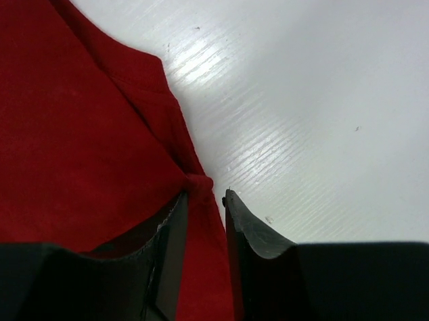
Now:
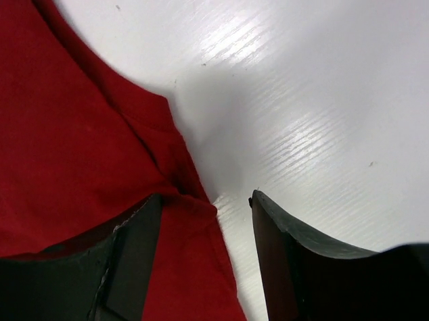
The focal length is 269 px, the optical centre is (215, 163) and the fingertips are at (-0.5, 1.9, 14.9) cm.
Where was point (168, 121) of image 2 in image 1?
[164, 82]
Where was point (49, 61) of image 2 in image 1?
[28, 14]
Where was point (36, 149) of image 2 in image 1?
[9, 118]
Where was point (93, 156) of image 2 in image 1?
[78, 124]
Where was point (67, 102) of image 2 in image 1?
[49, 62]
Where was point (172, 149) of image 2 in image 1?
[169, 112]
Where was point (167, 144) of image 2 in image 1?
[164, 106]
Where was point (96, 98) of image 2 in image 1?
[83, 58]
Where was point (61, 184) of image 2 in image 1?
[40, 160]
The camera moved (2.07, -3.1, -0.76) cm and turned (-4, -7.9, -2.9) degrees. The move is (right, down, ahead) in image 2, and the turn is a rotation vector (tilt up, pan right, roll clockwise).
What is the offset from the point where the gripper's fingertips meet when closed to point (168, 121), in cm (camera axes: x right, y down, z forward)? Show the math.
Same point in image 1: (164, 82)
Lens distortion: small
Without the rotation = (164, 82) rotated by (4, 7.9, 2.9) degrees = (206, 61)
Disparity in y = 61 - 121 = -60 px
Pixels from centre = 61 - 163 = -102 px
Depth = (focal length * move down - pixels from centre * move ahead) / disparity = (269 * (-3.1) - (-102) * (-0.76)) / (-60) = (-833.9 - 77.52) / (-60) = -911.42 / (-60) = 15.2 cm
Right of the camera = (x - centre x) * depth / focal length = (168 - 215) * 15.2 / 269 = -2.7 cm
Down from the camera = (y - centre y) * depth / focal length = (121 - 163) * 15.2 / 269 = -2.4 cm
From the fingertips = (right, down, depth) - fingertips = (-2.7, -2.4, 15.2) - (-0.5, 1.9, 14.9) = (-2.2, -4.3, 0.3) cm
Would closing now pinch that exact spot? no
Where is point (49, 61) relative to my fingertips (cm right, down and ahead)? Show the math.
Same point in image 1: (28, 14)
Lens distortion: small
Without the rotation = (28, 14) rotated by (4, 7.9, 2.9) degrees = (80, -6)
Disparity in y = -6 - 61 = -67 px
Pixels from centre = -6 - 163 = -169 px
Depth = (focal length * move down - pixels from centre * move ahead) / disparity = (269 * (-3.1) - (-169) * (-0.76)) / (-67) = (-833.9 - 128.44) / (-67) = -962.34 / (-67) = 14.4 cm
Right of the camera: about -9.1 cm
Down from the camera: about -5.6 cm
From the fingertips = (right, down, depth) - fingertips = (-9.1, -5.6, 14.4) - (-0.5, 1.9, 14.9) = (-8.6, -7.5, -0.5) cm
Would closing now pinch that exact spot? no
